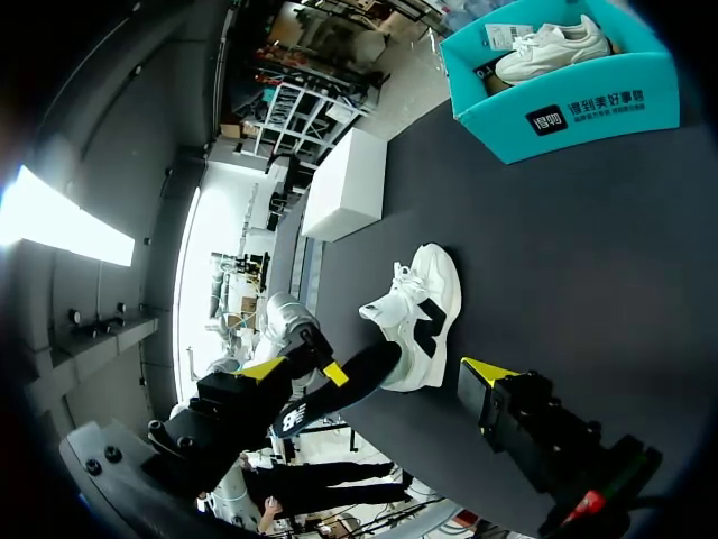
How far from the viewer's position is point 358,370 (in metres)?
0.368

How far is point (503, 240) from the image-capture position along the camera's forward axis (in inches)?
14.23

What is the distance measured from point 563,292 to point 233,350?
6.695 ft

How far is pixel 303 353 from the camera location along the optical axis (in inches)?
16.39

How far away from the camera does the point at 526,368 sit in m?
0.289

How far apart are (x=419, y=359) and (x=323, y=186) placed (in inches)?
26.09

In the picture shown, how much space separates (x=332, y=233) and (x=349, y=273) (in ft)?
0.552

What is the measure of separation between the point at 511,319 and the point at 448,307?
119 millimetres

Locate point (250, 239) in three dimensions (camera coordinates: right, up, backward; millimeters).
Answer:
(-2224, 653, -3745)

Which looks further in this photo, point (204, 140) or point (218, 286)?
point (204, 140)

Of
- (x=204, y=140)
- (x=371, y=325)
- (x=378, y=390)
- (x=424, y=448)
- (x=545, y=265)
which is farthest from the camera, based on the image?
(x=204, y=140)

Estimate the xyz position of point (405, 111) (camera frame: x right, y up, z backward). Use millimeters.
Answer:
(324, 1790, -2098)

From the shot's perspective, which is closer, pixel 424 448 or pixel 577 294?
pixel 577 294

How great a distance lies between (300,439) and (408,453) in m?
4.252

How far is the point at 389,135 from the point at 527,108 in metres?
2.486

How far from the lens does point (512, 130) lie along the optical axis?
0.265 metres

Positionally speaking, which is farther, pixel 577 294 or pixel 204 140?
pixel 204 140

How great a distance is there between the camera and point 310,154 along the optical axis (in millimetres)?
4174

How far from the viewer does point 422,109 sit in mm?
1863

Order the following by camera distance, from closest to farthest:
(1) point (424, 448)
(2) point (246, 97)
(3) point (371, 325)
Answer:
(1) point (424, 448) < (3) point (371, 325) < (2) point (246, 97)

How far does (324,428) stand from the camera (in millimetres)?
1780

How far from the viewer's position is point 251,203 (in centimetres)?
362.1

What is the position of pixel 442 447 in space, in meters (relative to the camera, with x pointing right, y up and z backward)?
(0.138, -0.352, -0.378)
